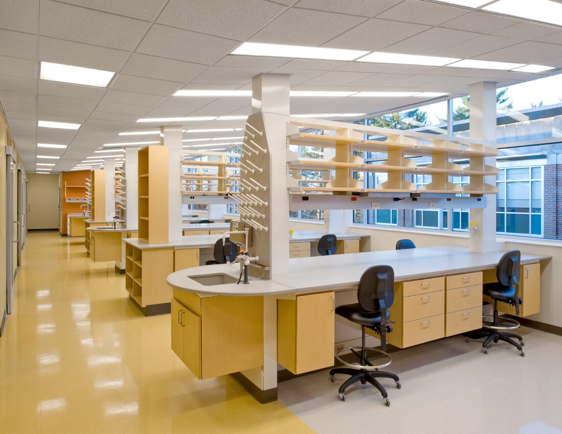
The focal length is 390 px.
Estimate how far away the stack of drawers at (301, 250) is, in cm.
680.1
